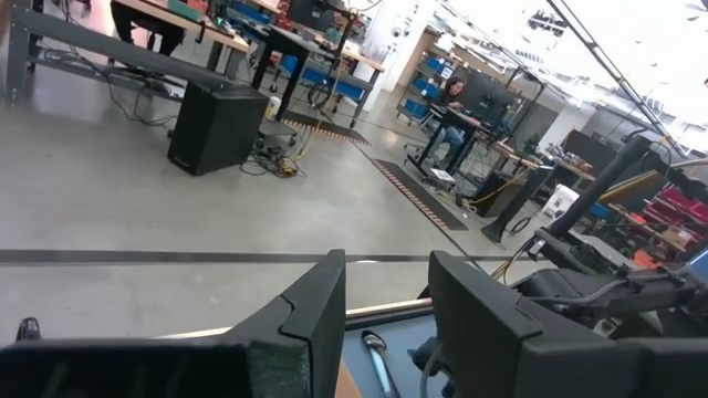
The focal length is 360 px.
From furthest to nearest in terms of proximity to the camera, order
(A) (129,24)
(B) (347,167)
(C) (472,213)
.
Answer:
(C) (472,213)
(B) (347,167)
(A) (129,24)

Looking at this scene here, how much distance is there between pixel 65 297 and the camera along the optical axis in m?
1.300

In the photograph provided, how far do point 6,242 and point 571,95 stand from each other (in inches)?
229.46

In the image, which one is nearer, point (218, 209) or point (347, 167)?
point (218, 209)

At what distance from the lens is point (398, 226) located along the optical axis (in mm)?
3264

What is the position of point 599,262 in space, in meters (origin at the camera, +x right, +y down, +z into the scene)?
(0.758, 0.188, 1.113)

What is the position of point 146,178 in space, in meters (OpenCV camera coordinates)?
(-1.264, -0.145, 2.137)

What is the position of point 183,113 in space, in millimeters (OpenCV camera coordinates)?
(-1121, -575, 2294)

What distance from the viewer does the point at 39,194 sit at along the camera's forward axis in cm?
165.6

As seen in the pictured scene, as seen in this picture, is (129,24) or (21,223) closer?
(21,223)

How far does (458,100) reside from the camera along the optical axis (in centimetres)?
481.3

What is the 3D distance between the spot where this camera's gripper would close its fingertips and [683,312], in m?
0.579

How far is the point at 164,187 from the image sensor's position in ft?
7.038

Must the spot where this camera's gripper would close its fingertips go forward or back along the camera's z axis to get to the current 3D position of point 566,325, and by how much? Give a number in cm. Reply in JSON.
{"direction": "back", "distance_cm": 4.7}

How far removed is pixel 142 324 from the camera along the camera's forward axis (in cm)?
135.2

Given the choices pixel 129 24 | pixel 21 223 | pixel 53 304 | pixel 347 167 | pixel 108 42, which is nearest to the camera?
pixel 53 304

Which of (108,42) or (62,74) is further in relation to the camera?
(62,74)

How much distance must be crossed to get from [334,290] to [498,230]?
435.7 cm

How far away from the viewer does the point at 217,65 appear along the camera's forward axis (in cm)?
301.1

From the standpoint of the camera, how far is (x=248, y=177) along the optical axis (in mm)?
2752

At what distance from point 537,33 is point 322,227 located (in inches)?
178.17

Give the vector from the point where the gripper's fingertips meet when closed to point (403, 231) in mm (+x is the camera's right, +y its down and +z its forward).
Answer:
(401, 240, 3100)

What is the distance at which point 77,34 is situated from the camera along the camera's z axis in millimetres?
2137

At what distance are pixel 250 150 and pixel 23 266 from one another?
1.759 meters

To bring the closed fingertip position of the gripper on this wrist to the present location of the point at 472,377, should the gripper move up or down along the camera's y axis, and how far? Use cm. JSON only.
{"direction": "down", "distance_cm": 1.8}

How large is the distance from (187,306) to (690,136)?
5.434m

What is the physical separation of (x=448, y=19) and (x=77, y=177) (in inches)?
217.94
